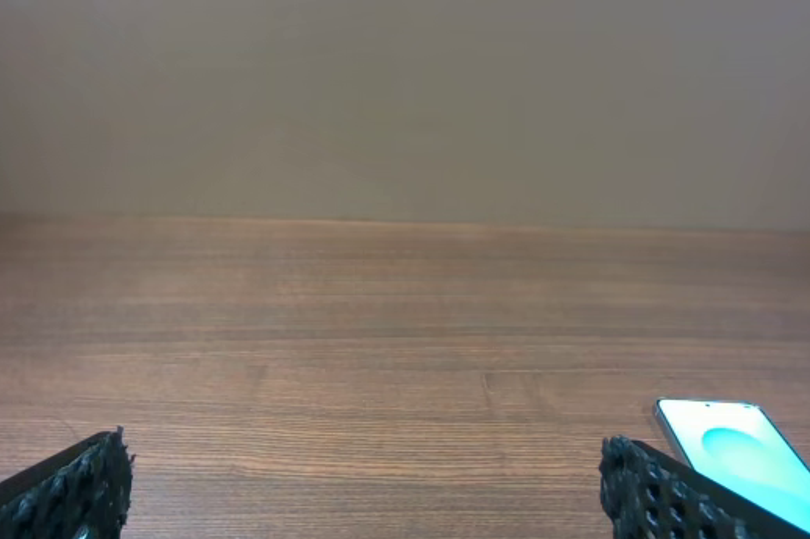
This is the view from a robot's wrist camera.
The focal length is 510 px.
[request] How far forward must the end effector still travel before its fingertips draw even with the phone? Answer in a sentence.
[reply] The gripper's remaining advance to be level with the phone is 17.5 cm.
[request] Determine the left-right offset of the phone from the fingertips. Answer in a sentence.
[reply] Measured left/right from the fingertips, the phone sits 22.3 cm to the right.
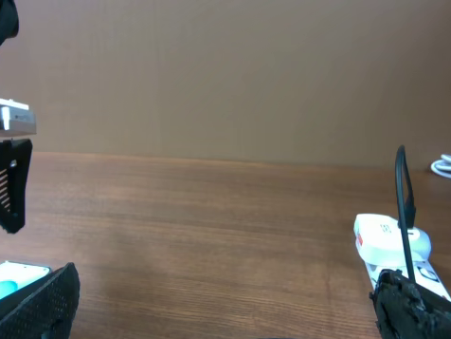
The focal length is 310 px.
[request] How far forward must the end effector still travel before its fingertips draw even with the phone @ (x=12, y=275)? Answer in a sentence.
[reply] The gripper's remaining advance to be level with the phone @ (x=12, y=275) is 18.7 cm.
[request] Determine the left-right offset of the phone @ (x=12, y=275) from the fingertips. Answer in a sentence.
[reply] Measured left/right from the fingertips, the phone @ (x=12, y=275) sits 24.1 cm to the left.
